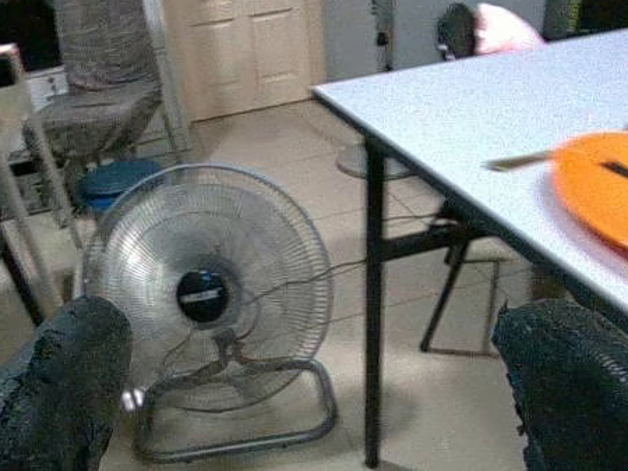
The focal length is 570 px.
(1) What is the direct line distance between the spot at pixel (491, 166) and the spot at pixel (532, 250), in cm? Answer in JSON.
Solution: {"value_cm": 12.2}
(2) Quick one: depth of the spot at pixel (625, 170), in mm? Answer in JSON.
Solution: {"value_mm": 416}
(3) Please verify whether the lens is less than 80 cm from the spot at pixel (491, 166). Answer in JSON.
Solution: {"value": true}
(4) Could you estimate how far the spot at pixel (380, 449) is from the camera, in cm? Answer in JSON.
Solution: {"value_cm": 102.7}
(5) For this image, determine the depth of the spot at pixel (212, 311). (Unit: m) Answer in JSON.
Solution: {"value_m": 0.924}
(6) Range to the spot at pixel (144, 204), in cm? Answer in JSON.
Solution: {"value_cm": 99.1}
